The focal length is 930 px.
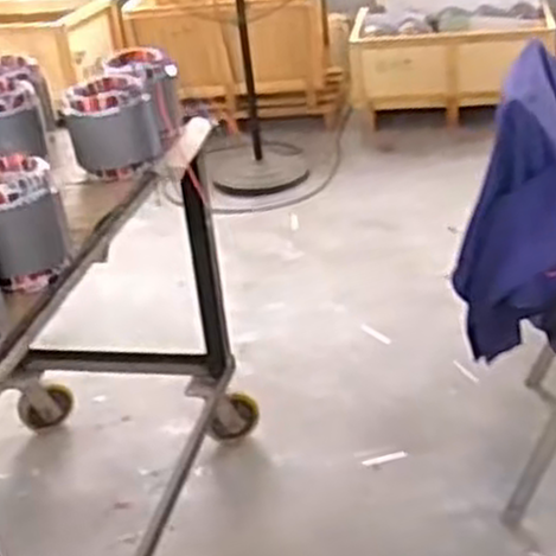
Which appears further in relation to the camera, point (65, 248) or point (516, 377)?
point (516, 377)

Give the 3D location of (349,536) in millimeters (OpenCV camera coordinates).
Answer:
(158, 574, 2032)

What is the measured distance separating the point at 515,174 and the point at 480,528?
2.988 ft

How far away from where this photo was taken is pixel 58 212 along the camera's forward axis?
141.0cm

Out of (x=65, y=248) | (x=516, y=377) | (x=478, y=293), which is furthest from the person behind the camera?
(x=516, y=377)

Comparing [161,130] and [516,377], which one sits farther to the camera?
[516,377]

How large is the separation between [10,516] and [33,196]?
1470 millimetres

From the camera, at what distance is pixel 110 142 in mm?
1777

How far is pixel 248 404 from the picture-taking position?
2.478m

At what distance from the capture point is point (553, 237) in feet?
5.537

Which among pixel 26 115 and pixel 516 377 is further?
pixel 516 377

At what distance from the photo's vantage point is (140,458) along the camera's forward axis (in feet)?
8.173

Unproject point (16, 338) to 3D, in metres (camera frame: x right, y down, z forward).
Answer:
(-0.362, 0.084, 1.284)

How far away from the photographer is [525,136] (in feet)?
5.628

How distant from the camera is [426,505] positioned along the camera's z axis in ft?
6.890

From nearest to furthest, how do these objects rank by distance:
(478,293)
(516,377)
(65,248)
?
1. (65,248)
2. (478,293)
3. (516,377)

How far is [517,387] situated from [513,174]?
1053 millimetres

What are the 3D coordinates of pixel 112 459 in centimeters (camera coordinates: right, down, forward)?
(-44.3, 48.5, 246.3)

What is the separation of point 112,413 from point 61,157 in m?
0.858

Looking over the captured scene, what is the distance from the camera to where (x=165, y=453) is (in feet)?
8.255

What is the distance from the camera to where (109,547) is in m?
2.235

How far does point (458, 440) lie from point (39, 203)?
4.396 feet

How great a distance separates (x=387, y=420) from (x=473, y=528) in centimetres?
37.5
